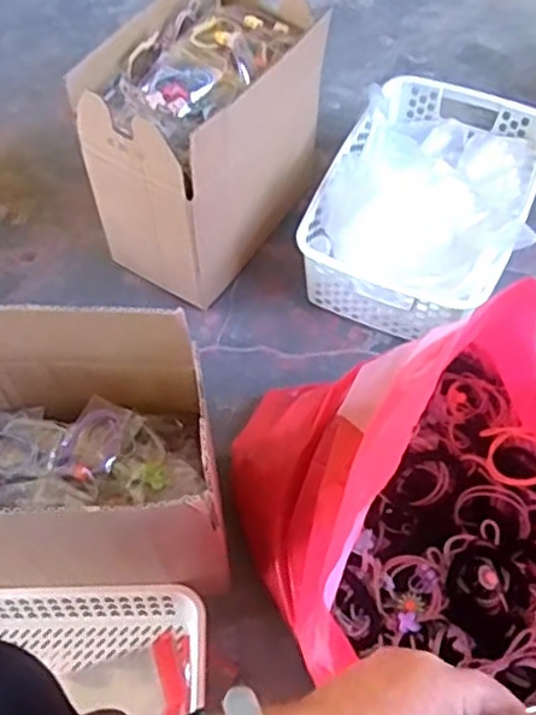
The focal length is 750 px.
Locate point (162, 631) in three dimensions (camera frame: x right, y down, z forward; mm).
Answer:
(-88, 226, 611)

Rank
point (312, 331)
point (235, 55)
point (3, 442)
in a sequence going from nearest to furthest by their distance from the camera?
point (3, 442)
point (235, 55)
point (312, 331)

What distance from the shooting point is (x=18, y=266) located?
0.828 meters

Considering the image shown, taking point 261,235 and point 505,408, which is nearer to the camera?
point 505,408

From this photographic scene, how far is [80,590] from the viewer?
1.923 ft

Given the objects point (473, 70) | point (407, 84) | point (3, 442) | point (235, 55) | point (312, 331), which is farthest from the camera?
point (473, 70)

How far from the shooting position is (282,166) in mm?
786

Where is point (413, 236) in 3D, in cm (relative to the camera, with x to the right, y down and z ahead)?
(15.1, -12.5, 78.2)

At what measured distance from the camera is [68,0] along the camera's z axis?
1118mm

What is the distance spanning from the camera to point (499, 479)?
547mm

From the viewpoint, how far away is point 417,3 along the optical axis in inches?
43.81

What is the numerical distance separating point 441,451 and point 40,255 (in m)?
0.501

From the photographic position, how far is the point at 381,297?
2.368ft

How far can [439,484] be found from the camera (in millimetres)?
563

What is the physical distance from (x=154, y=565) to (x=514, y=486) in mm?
271

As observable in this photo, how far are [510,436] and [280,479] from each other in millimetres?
182

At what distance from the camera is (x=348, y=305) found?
0.756 metres

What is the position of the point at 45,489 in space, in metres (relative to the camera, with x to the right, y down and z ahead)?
(-0.165, 0.098, 0.550)

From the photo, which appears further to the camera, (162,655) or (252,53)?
(252,53)

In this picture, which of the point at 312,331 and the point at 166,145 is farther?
the point at 312,331

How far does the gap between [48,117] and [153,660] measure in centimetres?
68.8

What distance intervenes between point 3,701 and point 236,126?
483 mm

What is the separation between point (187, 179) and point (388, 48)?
53.9cm
